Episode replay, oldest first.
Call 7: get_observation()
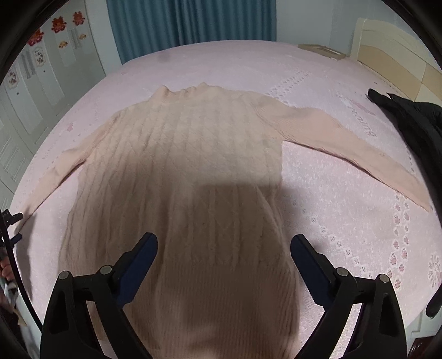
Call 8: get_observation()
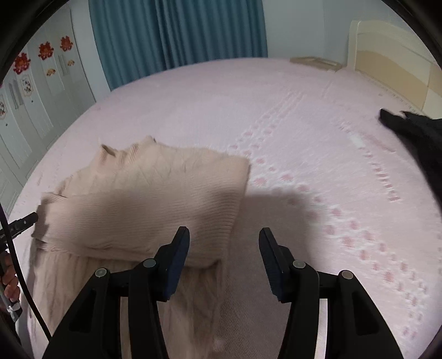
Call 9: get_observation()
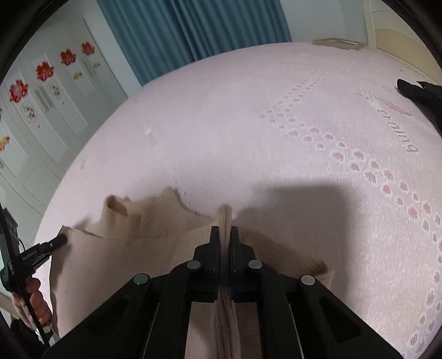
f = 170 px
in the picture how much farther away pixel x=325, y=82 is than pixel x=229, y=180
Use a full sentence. The depth gap between pixel x=229, y=180 and the farther pixel x=325, y=82 is 10.2 cm.
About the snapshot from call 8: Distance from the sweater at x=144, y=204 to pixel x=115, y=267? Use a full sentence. The real-world distance between pixel x=115, y=267 and the sweater at x=144, y=204 is approximately 8.2 cm.
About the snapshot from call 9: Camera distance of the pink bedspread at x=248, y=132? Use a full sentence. The distance from the camera to the pink bedspread at x=248, y=132 comes out to 26.7 cm.
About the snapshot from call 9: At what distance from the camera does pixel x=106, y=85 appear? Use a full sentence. Along the camera's viewing axis, pixel x=106, y=85 is 158.0 cm out.
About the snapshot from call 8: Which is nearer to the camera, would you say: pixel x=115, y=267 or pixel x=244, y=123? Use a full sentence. Comparing pixel x=115, y=267 and pixel x=244, y=123, the smaller distance from the camera belongs to pixel x=115, y=267.
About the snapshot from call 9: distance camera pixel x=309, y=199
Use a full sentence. Seen from the camera, pixel x=309, y=199 lies at a depth of 16.7 cm.
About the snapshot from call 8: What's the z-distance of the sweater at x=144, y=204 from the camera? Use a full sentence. From the lens, the sweater at x=144, y=204 is about 18.1 cm away.
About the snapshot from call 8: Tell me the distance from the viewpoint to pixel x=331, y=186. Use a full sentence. Judging by eye, pixel x=331, y=186 is 19.4 cm from the camera.
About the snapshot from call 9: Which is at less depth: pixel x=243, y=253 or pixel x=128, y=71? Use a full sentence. Of pixel x=243, y=253 and pixel x=128, y=71, nearest the camera position is pixel x=243, y=253.
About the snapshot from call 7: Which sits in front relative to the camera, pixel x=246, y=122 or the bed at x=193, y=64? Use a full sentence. Of the bed at x=193, y=64 and pixel x=246, y=122, the one nearer the lens is pixel x=246, y=122.
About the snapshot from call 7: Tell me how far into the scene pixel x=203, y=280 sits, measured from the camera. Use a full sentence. The scene depth at pixel x=203, y=280 is 15.4 cm.
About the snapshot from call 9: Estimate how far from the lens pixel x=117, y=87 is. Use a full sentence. Pixel x=117, y=87 appears at a camera distance of 179.3 cm.
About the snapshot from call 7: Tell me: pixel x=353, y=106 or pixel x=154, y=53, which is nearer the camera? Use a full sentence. When pixel x=353, y=106 and pixel x=154, y=53 are compared by distance to the camera, the closer is pixel x=353, y=106.
